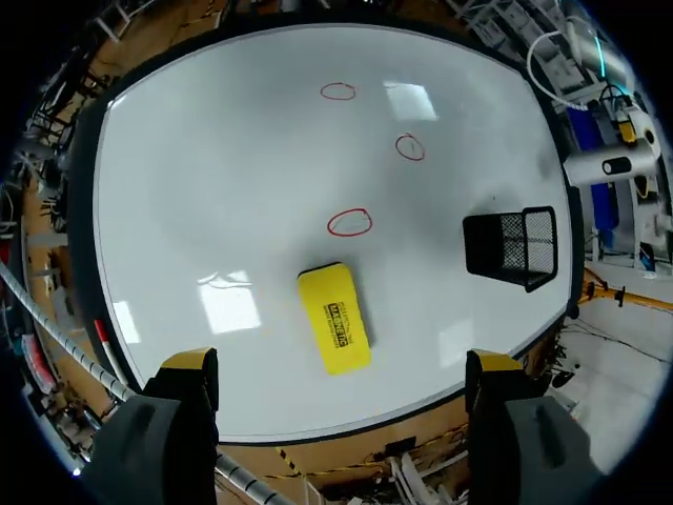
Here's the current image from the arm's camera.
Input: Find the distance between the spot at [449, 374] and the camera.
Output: 25.6 centimeters
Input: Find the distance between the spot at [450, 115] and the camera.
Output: 23.0 centimeters
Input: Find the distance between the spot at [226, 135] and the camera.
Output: 19.1 centimeters
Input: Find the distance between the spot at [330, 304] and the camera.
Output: 19.7 centimeters
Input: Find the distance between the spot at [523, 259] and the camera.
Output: 15.7 centimeters
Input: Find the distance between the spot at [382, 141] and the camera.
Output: 21.9 centimeters
